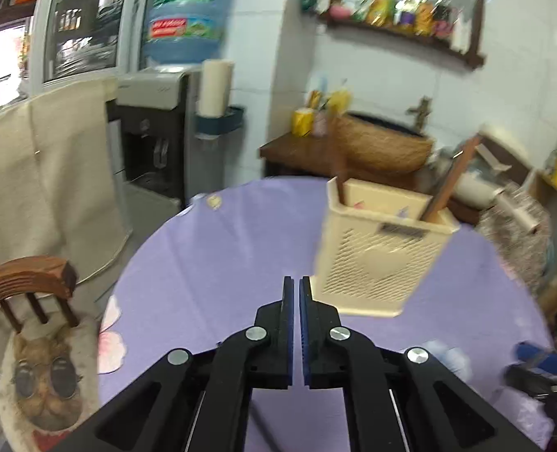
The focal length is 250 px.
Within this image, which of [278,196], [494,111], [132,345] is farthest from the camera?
[494,111]

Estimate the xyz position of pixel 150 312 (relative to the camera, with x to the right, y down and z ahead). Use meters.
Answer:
(-0.162, 0.110, 0.276)

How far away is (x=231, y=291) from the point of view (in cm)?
32.7

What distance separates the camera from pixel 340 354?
0.079m

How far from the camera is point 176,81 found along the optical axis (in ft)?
1.847

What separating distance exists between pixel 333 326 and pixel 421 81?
1.197m

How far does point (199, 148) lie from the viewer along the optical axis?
2.552 ft

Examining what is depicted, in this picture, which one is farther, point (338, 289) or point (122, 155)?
point (122, 155)

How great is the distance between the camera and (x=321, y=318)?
9.8 cm

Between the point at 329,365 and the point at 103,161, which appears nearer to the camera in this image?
the point at 329,365

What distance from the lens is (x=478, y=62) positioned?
65.2 cm

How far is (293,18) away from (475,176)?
819mm

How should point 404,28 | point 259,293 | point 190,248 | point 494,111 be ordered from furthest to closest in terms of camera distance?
point 494,111 > point 404,28 > point 190,248 > point 259,293

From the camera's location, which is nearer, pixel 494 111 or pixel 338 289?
pixel 338 289

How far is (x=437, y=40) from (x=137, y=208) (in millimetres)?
1393

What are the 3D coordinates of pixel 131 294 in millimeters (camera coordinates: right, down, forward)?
(-201, 93, 291)

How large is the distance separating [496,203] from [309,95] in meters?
0.935

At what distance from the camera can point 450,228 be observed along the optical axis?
225mm

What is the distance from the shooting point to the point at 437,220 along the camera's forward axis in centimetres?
26.0

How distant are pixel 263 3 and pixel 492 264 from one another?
1010mm

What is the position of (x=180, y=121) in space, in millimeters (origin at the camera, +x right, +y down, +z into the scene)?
(-290, -299, 650)

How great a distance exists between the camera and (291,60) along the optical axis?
2.661 ft

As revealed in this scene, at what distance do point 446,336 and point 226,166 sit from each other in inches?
37.11
